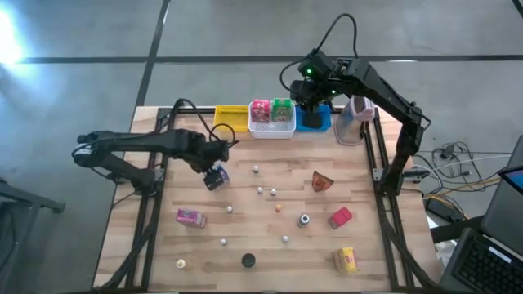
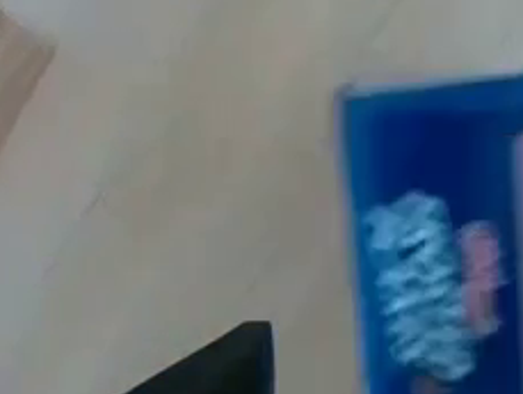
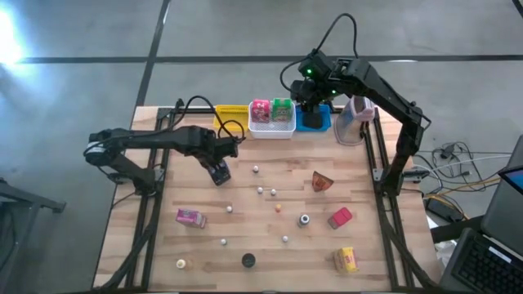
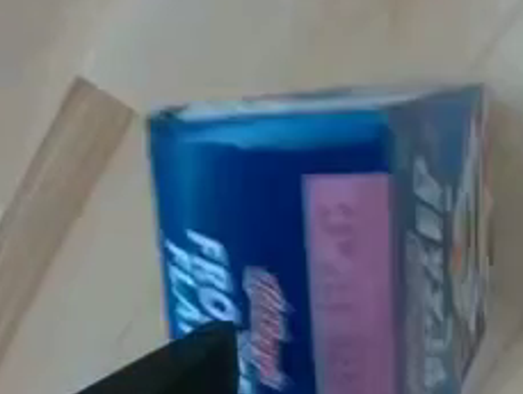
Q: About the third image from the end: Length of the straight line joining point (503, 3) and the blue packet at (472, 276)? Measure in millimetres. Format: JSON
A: {"answer_mm": 139}
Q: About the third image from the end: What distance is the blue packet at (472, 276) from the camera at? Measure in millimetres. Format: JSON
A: {"answer_mm": 119}
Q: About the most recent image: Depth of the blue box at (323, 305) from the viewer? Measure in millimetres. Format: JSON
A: {"answer_mm": 117}
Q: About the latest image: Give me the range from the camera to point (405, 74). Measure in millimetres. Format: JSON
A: {"answer_mm": 226}
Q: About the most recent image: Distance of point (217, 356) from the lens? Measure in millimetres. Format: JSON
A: {"answer_mm": 100}
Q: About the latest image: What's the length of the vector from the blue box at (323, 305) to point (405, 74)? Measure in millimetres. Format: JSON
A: {"answer_mm": 127}
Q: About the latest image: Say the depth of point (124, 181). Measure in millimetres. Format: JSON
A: {"answer_mm": 254}
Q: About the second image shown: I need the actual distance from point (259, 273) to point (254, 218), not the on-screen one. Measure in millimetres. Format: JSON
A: {"answer_mm": 19}
